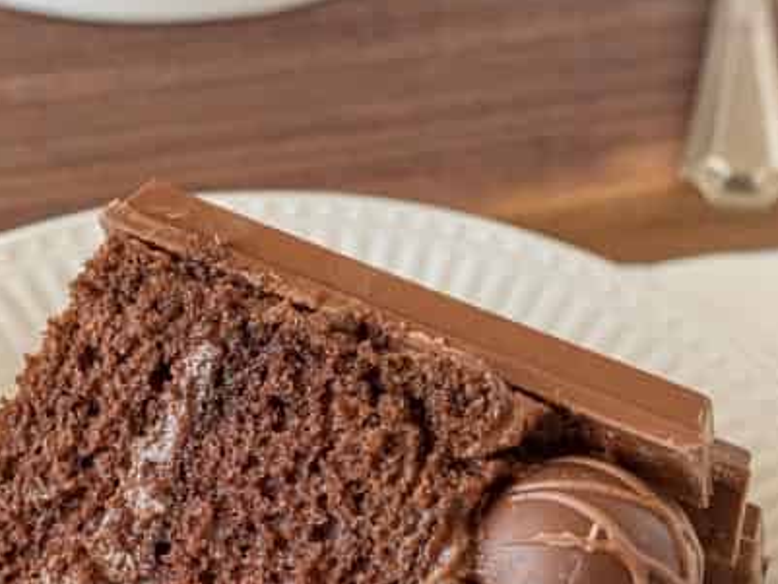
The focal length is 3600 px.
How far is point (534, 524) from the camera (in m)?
0.489
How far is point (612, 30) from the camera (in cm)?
73.4
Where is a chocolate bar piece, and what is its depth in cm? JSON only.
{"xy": [429, 315], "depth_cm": 51.2}
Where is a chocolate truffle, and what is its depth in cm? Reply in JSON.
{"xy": [586, 575], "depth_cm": 48.2}
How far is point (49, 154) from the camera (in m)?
0.697
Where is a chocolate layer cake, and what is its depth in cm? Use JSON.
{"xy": [272, 555], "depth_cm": 51.4}
